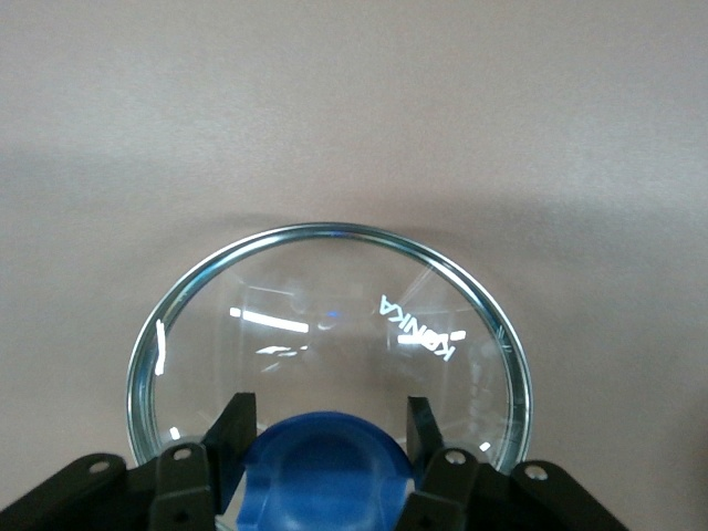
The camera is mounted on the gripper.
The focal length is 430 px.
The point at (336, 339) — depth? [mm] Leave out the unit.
240

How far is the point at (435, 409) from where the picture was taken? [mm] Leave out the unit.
241

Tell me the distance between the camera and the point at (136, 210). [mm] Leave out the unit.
232

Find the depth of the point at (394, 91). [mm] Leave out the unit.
220

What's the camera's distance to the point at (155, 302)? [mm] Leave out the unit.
243

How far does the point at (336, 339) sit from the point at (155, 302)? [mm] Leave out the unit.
106

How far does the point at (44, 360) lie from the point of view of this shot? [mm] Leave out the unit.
250

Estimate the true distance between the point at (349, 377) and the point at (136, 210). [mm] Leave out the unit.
149

